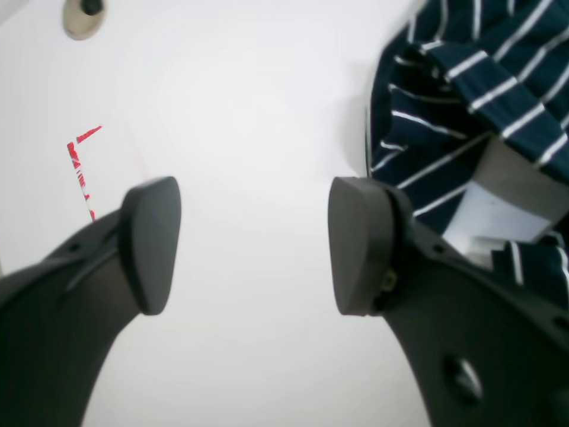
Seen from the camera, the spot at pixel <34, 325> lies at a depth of 2 inches.
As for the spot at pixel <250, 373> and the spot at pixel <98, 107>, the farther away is the spot at pixel <98, 107>.
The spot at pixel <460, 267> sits 3 inches from the camera.
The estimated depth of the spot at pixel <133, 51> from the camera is 14 inches.
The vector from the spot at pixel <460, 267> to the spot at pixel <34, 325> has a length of 3 inches.
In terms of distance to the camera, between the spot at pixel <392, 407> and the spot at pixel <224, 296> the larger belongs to the spot at pixel <224, 296>.
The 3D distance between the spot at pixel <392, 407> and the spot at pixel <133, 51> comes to 17 inches.
